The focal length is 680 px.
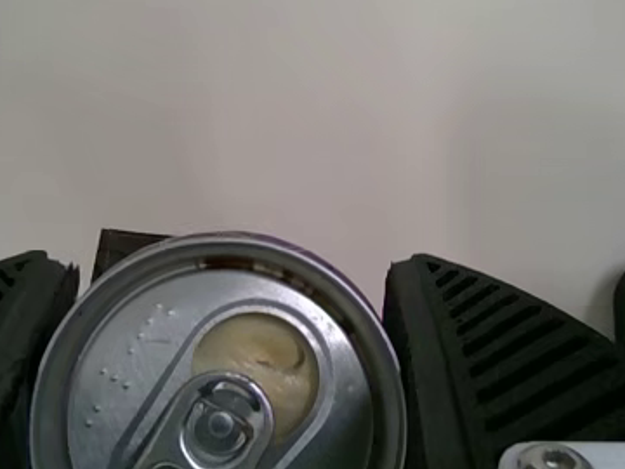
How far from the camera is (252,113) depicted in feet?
0.88

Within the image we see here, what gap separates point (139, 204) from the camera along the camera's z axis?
260 mm

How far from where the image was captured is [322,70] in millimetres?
272

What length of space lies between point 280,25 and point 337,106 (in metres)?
0.04

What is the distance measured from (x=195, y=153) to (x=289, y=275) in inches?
6.52

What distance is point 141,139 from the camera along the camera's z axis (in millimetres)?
264

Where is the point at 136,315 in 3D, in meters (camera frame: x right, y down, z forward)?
(-0.027, 0.012, 0.104)

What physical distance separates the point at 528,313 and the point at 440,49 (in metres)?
0.19

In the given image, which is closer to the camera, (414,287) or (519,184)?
(414,287)

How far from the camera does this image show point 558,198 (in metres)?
0.27

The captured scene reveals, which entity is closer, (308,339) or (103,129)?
(308,339)

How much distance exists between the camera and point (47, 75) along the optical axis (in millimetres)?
266

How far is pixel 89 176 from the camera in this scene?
261 mm

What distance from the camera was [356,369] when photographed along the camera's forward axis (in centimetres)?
10.7

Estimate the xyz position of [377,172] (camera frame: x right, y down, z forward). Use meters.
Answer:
(0.025, -0.024, 0.267)

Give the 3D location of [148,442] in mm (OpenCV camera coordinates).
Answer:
(-24, 31, 100)

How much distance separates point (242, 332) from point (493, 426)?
0.04 metres

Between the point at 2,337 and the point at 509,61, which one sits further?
the point at 509,61

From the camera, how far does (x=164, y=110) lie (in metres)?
0.27
